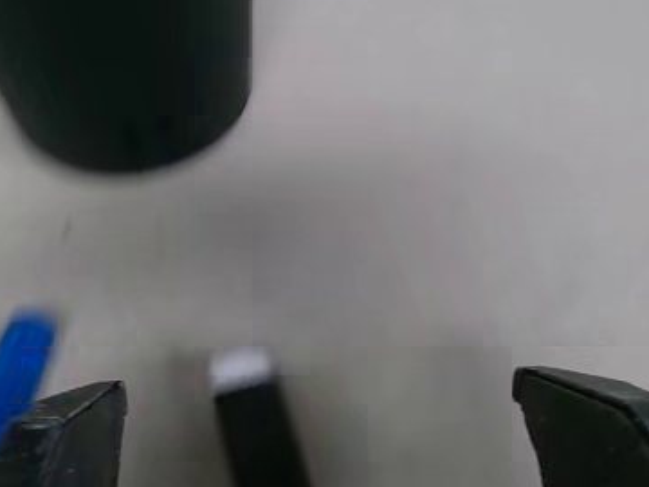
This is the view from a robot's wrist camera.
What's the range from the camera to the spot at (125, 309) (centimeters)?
13.9 cm.
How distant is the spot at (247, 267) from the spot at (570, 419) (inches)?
2.9 in.
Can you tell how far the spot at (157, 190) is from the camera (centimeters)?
15.8 cm.
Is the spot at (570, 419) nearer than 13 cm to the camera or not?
Yep.
